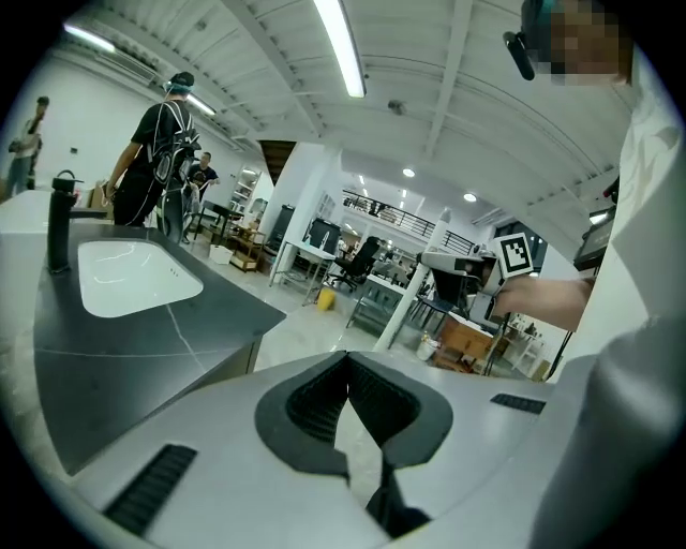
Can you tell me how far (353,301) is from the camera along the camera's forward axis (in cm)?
249.8

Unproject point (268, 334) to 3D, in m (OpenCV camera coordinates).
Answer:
(-0.691, 0.553, 1.358)

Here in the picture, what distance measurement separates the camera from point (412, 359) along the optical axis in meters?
1.903

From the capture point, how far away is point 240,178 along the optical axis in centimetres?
389.6

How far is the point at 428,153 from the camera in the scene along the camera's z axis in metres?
1.854

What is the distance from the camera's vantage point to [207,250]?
2451 millimetres

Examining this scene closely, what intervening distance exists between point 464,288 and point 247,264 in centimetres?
276.5

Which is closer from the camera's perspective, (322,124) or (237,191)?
(322,124)

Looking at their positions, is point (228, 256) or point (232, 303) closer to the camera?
point (232, 303)

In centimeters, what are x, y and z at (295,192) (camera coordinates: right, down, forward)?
(-98.1, -163.9, 299.5)

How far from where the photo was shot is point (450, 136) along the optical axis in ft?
4.859

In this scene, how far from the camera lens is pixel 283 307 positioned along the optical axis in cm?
194.5

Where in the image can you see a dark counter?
[139,343]

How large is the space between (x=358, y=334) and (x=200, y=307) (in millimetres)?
2021

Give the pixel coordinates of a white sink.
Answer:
[135,279]

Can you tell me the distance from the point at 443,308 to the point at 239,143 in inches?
243.59

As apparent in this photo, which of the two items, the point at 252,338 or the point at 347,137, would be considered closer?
the point at 252,338

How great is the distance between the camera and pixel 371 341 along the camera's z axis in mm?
2009

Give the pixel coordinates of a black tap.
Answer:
(60, 219)

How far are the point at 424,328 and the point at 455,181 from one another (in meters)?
2.521
